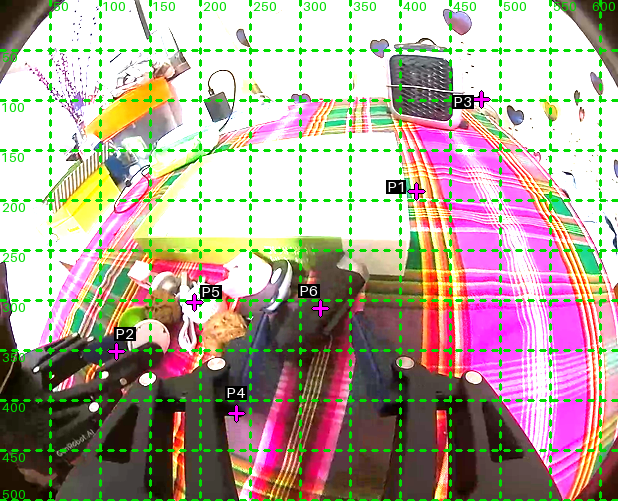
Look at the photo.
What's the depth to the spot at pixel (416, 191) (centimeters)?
19.7 centimetres
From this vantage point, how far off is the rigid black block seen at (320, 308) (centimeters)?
11.7 centimetres
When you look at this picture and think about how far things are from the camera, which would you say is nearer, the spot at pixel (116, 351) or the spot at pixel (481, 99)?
the spot at pixel (116, 351)
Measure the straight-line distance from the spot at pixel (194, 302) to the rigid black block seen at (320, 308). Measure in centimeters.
8.9 centimetres
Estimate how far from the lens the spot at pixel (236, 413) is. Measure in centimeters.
6.4 centimetres
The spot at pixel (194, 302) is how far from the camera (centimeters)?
14.7 centimetres
